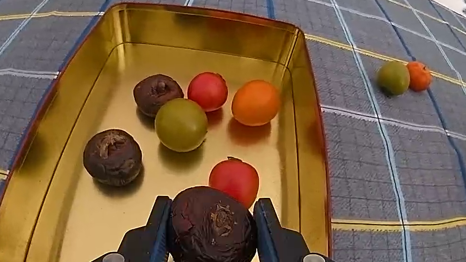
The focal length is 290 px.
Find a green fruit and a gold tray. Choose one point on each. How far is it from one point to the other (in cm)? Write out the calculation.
Green fruit: at (180, 121), depth ≈ 19.0 cm
Gold tray: at (58, 219), depth ≈ 17.1 cm
Gap across the image ≈ 10.5 cm
Depth gap = 19.0 - 17.1 = 1.9 cm
Total distance = √(gap across the image² + depth gap²) = √(10.5² + 1.9²) = 10.7 cm
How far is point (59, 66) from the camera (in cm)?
25.6
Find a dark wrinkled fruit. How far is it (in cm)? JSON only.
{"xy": [211, 230], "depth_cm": 9.9}
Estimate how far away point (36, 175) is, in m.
0.16
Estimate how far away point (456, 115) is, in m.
0.27
